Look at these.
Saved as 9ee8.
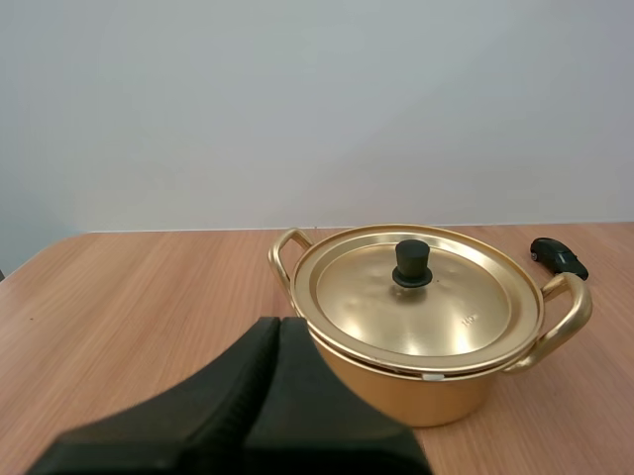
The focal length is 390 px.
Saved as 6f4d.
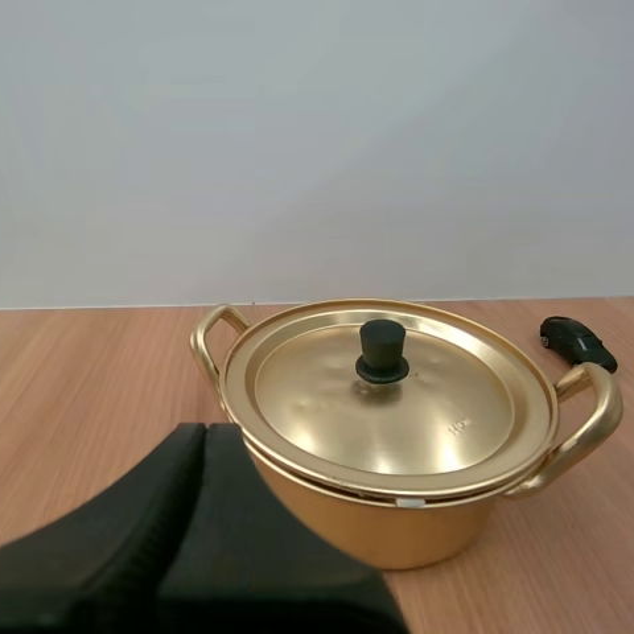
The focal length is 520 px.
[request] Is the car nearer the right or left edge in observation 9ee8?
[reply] Right.
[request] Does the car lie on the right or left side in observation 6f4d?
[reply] Right.
